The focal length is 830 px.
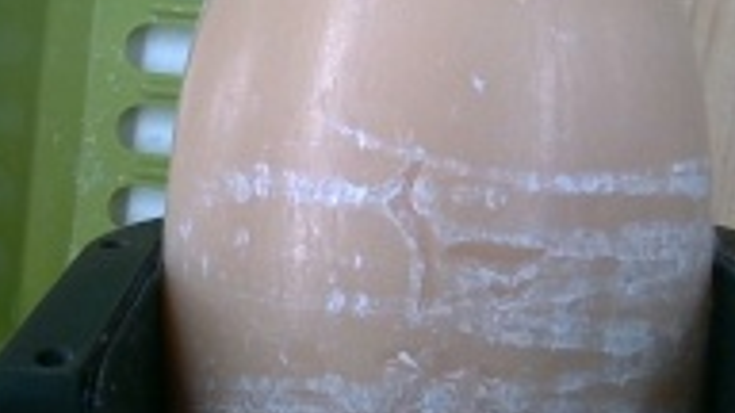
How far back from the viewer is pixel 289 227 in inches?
2.98

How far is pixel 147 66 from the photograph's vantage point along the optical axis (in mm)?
172

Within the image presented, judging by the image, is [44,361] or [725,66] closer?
[44,361]

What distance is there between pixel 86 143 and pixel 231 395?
4.22 inches

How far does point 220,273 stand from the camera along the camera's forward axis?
79 mm

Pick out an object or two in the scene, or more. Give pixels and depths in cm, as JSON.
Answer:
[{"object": "green soap dish", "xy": [28, 59], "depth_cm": 16.6}]

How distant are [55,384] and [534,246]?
0.141 ft

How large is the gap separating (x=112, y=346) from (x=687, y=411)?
0.191 ft

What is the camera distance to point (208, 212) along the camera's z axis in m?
0.080

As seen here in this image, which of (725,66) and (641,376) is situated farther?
(725,66)

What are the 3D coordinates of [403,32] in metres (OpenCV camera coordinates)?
(0.003, -0.015, 0.075)

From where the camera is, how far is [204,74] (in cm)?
8.2

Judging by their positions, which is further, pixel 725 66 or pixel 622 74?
pixel 725 66

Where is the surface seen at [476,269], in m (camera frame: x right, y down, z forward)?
(0.010, 0.006, 0.075)

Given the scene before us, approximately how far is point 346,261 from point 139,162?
107 millimetres

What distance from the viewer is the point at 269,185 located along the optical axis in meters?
0.076

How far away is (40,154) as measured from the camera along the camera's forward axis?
168 mm

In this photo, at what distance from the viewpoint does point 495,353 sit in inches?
2.97
